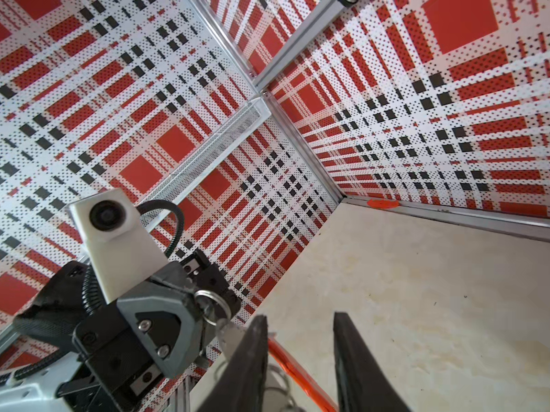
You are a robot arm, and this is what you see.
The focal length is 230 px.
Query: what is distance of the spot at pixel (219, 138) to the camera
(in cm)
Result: 67.6 centimetres or so.
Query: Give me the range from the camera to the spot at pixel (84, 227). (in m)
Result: Approximately 0.180 metres.
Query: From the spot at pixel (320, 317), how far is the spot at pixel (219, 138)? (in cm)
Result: Looks like 51.8 centimetres.
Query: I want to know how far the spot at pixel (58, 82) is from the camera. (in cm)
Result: It's about 57.3 centimetres away.
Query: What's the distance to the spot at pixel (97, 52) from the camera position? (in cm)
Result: Looks like 58.9 centimetres.
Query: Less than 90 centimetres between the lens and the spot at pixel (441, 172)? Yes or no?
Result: yes
